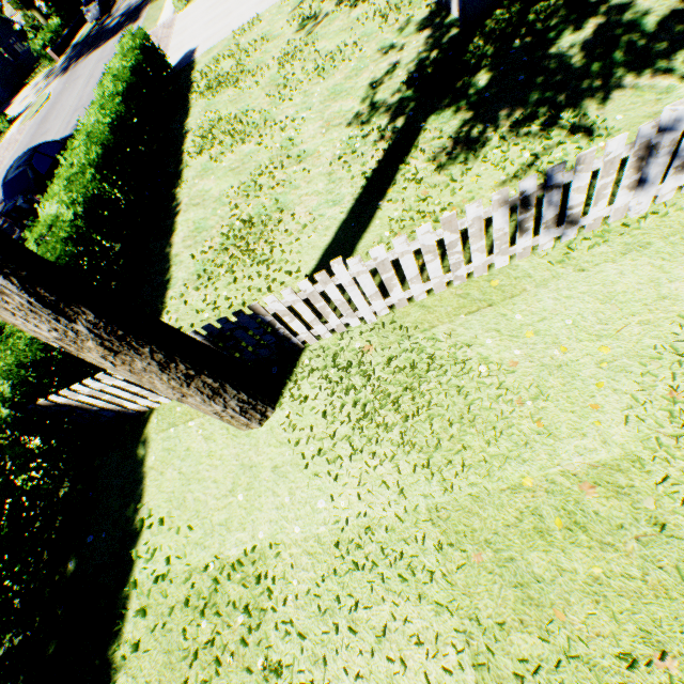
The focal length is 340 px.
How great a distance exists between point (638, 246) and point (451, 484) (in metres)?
3.51

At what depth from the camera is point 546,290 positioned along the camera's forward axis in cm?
418

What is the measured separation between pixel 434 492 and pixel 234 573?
2602mm

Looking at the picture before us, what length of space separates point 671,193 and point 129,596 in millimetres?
8368

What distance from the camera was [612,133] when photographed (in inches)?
190

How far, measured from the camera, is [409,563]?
3.44 metres

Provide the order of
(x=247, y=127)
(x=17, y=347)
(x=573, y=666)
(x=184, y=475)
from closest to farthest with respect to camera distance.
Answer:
1. (x=573, y=666)
2. (x=184, y=475)
3. (x=17, y=347)
4. (x=247, y=127)

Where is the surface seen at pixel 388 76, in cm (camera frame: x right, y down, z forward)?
(108, -615, 791)

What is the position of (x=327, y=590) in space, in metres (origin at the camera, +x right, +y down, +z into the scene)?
(-0.15, 2.65, 3.64)

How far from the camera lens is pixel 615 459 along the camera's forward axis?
10.5ft

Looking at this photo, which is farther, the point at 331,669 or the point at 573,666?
the point at 331,669

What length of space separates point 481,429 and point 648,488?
1426 mm

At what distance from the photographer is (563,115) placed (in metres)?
5.32

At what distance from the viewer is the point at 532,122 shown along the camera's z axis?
552cm

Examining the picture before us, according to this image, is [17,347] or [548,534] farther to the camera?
[17,347]

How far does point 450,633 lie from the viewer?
310 cm

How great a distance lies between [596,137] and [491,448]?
4718mm

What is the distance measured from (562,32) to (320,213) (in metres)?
5.45

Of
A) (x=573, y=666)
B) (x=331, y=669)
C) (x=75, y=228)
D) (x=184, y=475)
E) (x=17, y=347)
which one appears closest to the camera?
(x=573, y=666)

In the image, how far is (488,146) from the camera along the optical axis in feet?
18.5

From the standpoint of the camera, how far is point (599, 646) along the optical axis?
271 cm

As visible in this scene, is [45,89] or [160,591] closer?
[160,591]

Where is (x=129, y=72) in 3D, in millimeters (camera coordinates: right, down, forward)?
(-7012, -8920, 11305)
